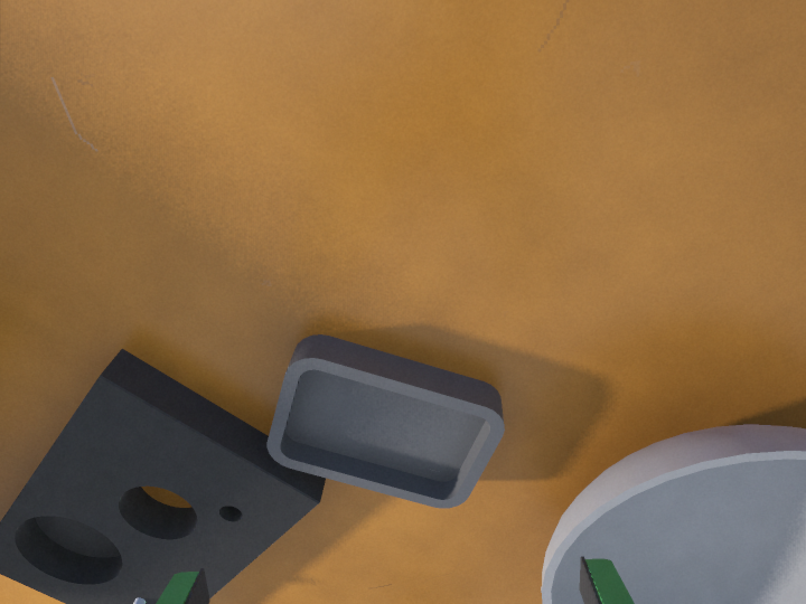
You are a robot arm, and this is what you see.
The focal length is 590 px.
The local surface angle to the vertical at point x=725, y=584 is 63°.
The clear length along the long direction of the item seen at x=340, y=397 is 2.4 in.
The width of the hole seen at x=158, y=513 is 1.1 in.
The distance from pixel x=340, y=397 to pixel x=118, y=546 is 4.4 in.
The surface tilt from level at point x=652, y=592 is 33°.
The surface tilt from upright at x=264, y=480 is 89°.
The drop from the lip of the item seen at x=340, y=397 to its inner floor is 0.3 in.
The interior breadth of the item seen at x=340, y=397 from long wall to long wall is 1.6 in.
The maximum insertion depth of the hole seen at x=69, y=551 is 0.5 in.
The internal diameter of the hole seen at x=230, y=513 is 0.3 in.
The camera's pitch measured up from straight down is 31°.
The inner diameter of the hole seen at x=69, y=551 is 1.6 in.
